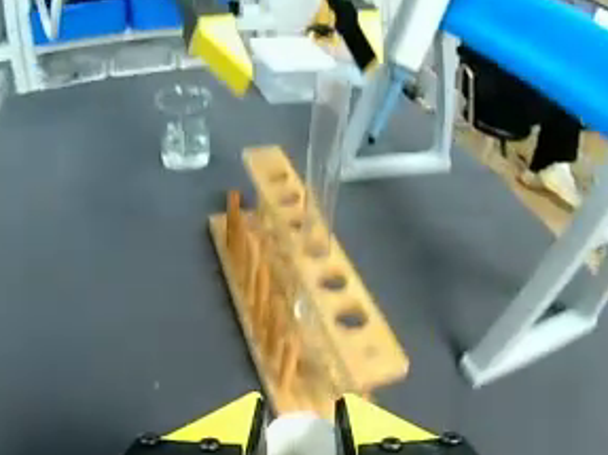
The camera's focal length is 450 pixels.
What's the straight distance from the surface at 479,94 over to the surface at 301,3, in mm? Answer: 1202 mm.
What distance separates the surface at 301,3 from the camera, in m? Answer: 2.300 m.
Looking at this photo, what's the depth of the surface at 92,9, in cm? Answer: 149.3 cm.
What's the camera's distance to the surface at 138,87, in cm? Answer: 69.1 cm.
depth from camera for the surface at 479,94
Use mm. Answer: 1667 mm.
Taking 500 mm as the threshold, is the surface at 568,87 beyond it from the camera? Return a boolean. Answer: False
